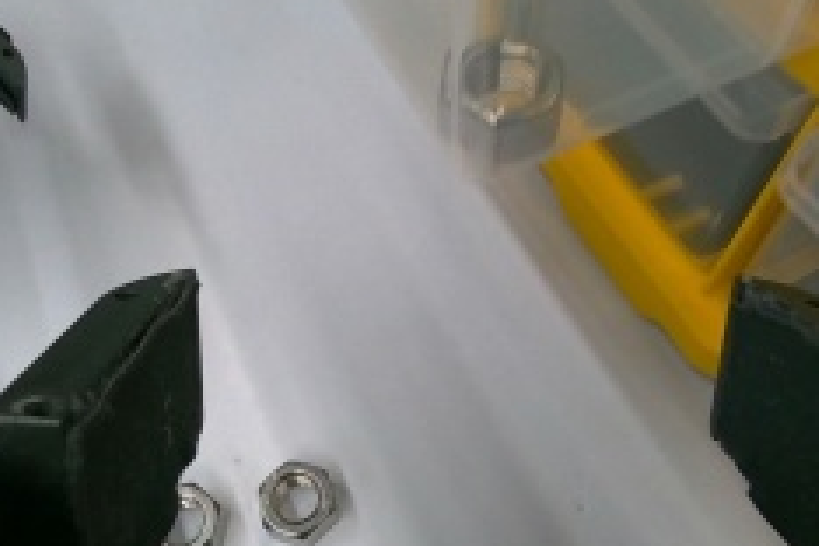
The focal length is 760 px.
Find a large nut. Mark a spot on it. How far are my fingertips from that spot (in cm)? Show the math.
Where the fingertips would meet: pixel (443, 320), depth ≈ 11.2 cm
Large nut: pixel (299, 516), depth ≈ 22.5 cm
Ahead = object depth − fingertip depth = 22.5 − 11.2 = 11.3 cm
Right of the fingertips ≈ -3.4 cm
Down from the fingertips ≈ 6.6 cm
Straight-line distance = √(ahead² + right² + down²) = √(11.3² + (-3.4)² + 6.6²) = 13.5 cm
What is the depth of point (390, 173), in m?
0.292
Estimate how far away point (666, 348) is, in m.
0.250
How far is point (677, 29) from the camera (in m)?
0.129
